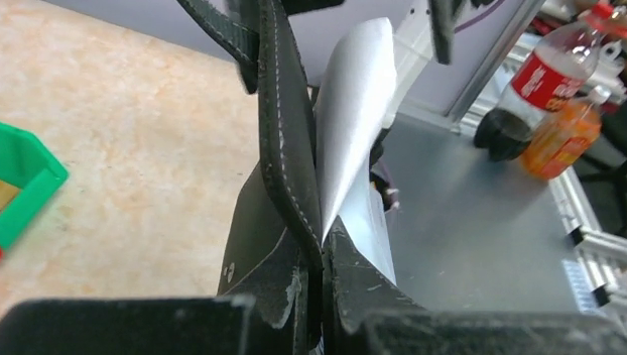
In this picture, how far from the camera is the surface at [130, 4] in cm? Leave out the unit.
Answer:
86.1
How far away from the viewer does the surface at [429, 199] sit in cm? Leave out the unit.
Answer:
75.8
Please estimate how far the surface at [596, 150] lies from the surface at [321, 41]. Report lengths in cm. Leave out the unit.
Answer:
238.0
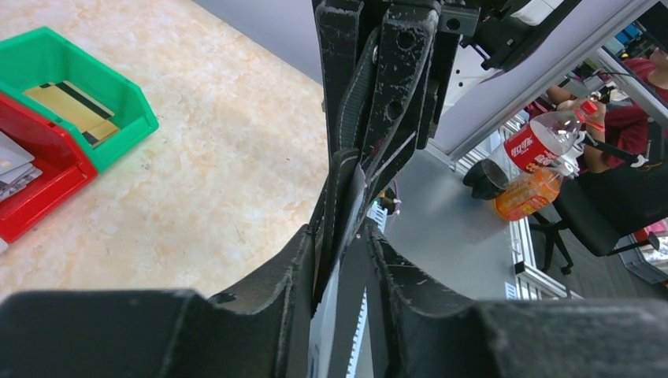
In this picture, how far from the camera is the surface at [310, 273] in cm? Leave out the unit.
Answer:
12.0
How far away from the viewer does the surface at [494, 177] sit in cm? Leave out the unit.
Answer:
87.5
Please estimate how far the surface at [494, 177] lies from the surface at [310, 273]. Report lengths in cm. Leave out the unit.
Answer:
86.1
